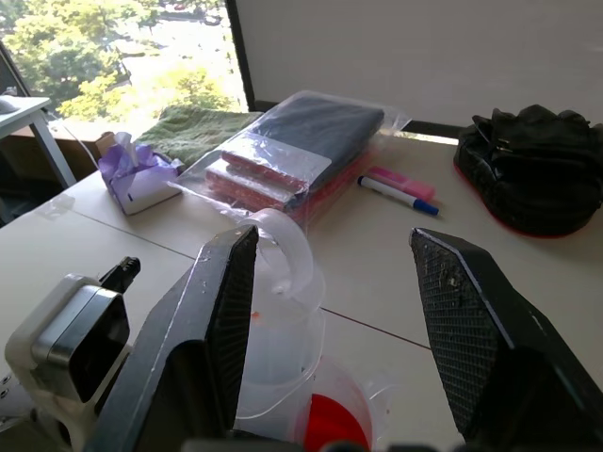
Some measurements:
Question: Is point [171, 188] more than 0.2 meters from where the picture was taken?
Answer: Yes.

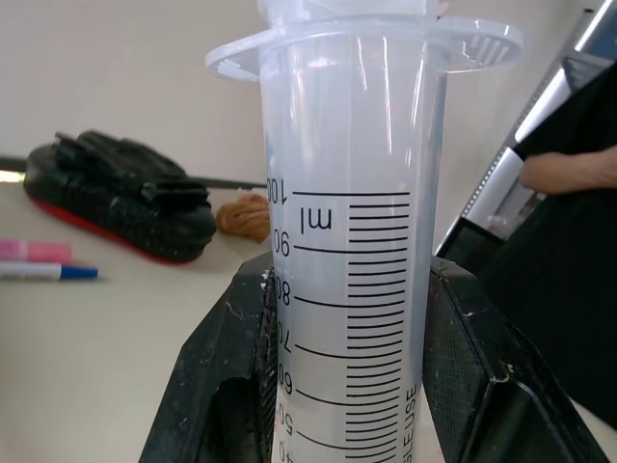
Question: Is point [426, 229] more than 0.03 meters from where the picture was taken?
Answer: Yes.

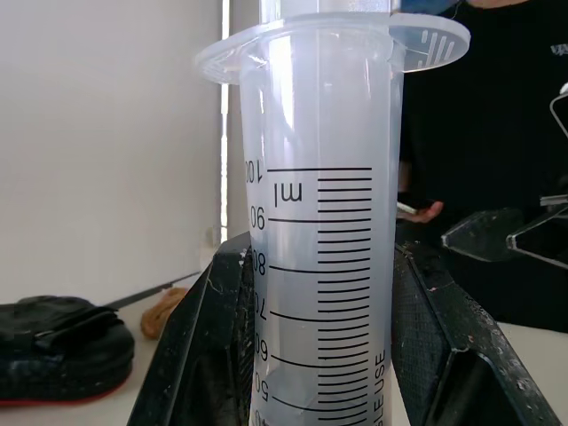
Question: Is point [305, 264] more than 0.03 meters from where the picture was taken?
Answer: Yes.

